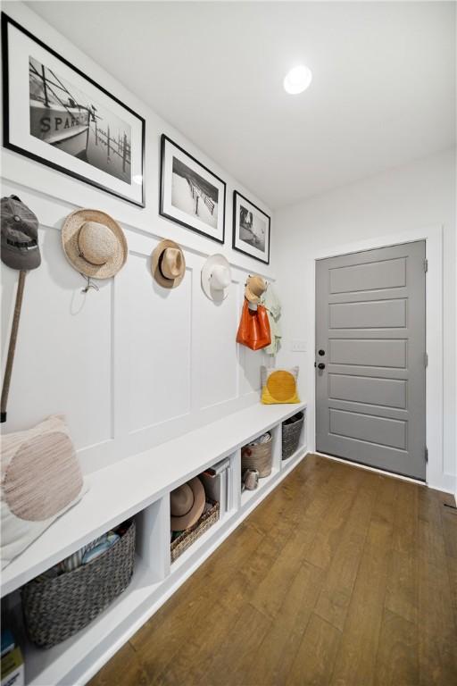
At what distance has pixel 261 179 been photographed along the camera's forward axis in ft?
7.73

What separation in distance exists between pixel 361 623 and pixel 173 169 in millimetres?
2615

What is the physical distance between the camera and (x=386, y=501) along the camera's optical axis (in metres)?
1.86

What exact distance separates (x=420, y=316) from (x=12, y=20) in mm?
2888

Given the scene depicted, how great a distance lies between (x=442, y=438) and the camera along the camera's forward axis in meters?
1.99

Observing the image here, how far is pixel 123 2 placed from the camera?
113cm

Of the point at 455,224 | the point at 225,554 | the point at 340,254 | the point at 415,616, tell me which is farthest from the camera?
the point at 340,254

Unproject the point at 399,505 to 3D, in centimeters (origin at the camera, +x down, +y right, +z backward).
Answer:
(115, 121, -182)

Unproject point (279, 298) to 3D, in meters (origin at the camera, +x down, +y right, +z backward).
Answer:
(-0.49, 0.57, -2.87)

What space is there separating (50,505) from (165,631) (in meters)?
0.71

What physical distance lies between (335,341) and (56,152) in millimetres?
2420

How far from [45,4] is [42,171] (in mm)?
689

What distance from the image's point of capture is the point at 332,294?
2.51 metres

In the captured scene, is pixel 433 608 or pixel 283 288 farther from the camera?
pixel 283 288

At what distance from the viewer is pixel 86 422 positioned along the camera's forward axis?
1305mm

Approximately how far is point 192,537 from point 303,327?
80.1 inches

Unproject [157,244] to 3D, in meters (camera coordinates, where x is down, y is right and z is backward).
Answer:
(-0.63, -0.45, -1.64)

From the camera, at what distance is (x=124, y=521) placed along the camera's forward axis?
1108 millimetres

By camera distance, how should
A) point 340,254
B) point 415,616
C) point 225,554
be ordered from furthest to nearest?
point 340,254, point 225,554, point 415,616

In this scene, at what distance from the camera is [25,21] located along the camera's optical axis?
3.63ft

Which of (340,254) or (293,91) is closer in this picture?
(293,91)

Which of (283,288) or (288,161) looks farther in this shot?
(283,288)

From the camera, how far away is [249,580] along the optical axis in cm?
126
